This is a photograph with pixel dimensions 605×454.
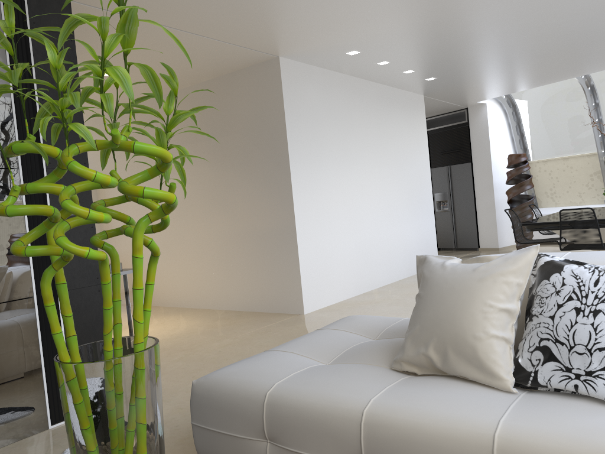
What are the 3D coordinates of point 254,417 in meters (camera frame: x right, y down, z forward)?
(-0.19, 0.78, 2.14)

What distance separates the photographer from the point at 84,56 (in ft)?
17.0

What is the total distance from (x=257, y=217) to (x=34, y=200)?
321 centimetres

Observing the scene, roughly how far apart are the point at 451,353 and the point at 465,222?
9.31 m

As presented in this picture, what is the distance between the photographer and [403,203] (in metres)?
8.04

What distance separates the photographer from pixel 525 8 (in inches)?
199

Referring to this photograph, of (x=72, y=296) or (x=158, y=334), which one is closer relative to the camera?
(x=72, y=296)

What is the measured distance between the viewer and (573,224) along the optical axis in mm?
6052

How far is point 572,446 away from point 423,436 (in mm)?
435

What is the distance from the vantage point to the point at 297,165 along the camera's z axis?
5.98m

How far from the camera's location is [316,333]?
2921 millimetres

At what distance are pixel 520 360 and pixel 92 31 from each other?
4.32 m

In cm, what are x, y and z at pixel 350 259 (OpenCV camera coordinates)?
(61, 42, 674)

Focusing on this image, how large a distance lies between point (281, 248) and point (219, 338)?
4.44 feet

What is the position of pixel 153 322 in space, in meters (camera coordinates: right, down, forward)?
(-1.80, 1.15, 6.33)

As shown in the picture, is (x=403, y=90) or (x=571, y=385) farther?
(x=403, y=90)

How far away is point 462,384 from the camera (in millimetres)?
1923

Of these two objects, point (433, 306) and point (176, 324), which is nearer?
point (433, 306)

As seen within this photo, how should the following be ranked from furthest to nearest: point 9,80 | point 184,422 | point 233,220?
point 233,220 > point 184,422 > point 9,80

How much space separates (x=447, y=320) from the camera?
6.59 feet

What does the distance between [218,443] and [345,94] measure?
5.42 metres

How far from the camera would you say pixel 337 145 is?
6.66m

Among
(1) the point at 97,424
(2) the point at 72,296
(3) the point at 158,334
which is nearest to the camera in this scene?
(1) the point at 97,424
